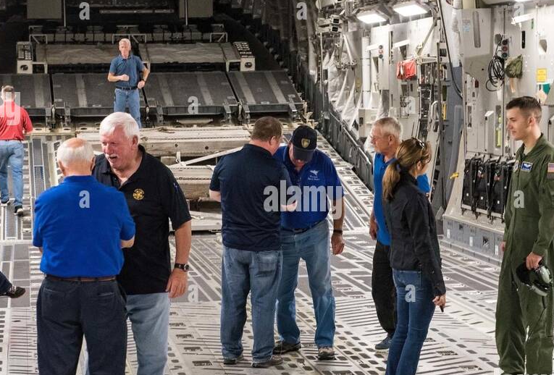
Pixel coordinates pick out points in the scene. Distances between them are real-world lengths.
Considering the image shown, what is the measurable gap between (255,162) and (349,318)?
261cm

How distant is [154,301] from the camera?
6235 mm

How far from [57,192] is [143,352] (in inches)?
45.4

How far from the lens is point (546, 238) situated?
6804 mm

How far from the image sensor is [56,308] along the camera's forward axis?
5.62m

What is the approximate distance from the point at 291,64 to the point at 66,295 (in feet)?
53.2

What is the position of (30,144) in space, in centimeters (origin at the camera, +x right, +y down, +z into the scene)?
(-380, -66, 1740)

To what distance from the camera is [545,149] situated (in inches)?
275

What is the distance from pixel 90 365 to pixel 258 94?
47.7 ft

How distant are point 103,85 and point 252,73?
283 cm

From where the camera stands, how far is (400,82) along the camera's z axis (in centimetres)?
1615

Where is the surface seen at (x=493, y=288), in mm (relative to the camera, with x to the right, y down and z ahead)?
(2213, 1031, 11341)

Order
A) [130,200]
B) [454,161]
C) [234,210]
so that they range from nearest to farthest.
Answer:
[130,200] < [234,210] < [454,161]

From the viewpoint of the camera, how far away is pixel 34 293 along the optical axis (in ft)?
36.6

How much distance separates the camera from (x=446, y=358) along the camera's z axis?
8434mm

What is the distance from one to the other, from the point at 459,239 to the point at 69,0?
12.4 m

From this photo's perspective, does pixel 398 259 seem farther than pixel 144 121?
No

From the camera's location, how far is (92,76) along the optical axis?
67.9 feet

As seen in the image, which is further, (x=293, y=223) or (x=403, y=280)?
(x=293, y=223)

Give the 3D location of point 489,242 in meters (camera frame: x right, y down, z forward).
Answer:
(2.47, 0.64, 12.93)

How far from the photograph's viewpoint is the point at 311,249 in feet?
27.8

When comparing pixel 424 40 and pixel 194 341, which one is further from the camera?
pixel 424 40

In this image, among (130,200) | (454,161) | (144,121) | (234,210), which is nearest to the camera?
(130,200)
